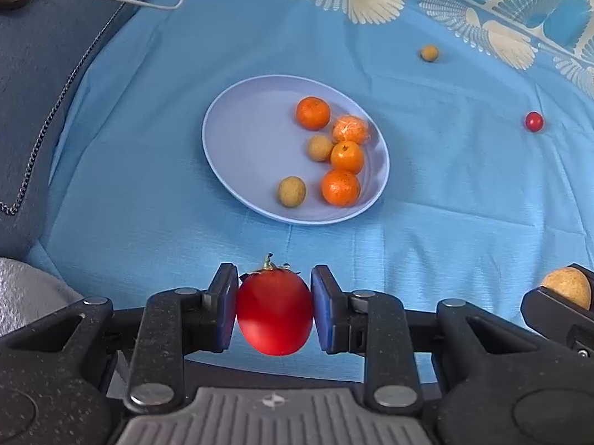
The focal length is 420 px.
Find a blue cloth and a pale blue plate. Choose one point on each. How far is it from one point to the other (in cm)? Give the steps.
Blue cloth: at (484, 205), depth ≈ 45.0 cm
Pale blue plate: at (252, 137), depth ≈ 44.0 cm
Difference in the image plane ≈ 28.3 cm
Depth difference = 45.0 − 44.0 = 1.0 cm
Straight-line distance = √(difference in the image plane² + depth difference²) = √(28.3² + 1.0²) = 28.3 cm
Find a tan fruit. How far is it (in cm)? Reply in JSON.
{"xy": [567, 280], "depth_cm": 13.9}
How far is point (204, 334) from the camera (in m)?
0.099
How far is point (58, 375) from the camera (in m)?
0.061
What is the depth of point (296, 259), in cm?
37.2
